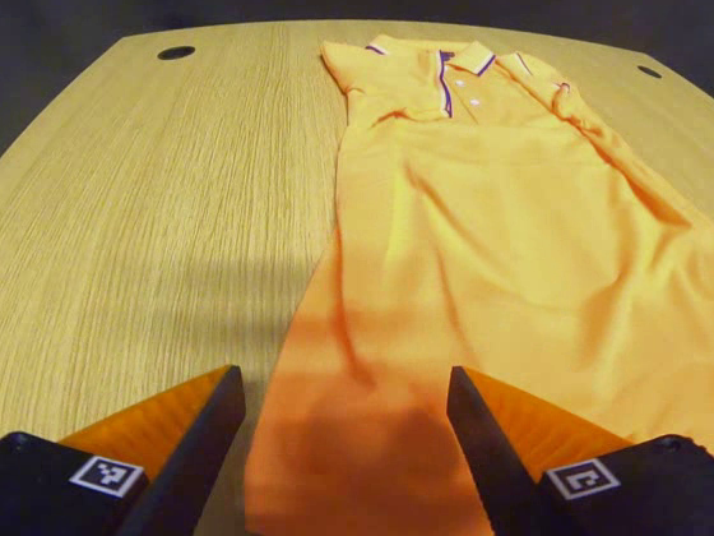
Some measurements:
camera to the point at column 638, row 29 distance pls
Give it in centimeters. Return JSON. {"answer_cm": 57.5}
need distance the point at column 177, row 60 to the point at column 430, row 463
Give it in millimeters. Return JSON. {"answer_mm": 592}
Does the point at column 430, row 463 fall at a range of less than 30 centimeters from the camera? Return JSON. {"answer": true}
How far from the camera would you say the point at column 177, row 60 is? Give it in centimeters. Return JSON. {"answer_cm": 46.2}
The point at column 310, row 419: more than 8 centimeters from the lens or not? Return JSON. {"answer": true}
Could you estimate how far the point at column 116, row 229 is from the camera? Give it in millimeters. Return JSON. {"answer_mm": 268}
